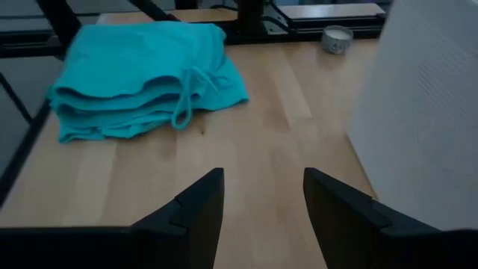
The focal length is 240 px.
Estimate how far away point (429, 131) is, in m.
0.212
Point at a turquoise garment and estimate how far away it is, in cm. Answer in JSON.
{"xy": [143, 78], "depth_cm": 34.3}
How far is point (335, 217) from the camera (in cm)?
7.6
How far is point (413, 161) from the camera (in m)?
0.236
